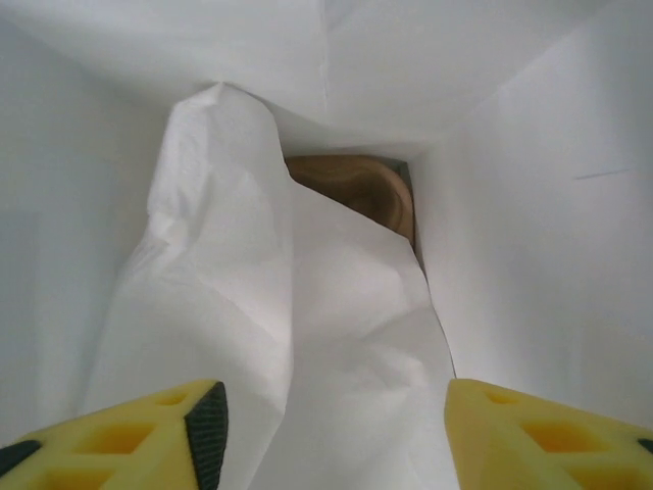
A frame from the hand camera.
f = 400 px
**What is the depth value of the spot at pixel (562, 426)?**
It's about 6.8 centimeters away.

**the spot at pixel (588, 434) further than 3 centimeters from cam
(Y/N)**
Y

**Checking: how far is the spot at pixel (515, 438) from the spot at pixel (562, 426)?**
About 1.3 centimeters apart.

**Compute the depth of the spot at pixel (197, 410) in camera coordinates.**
Estimated at 7.5 centimeters.

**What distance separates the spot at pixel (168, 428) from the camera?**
I'd estimate 6.7 centimeters.

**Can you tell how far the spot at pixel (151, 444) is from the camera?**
Roughly 6.2 centimeters.

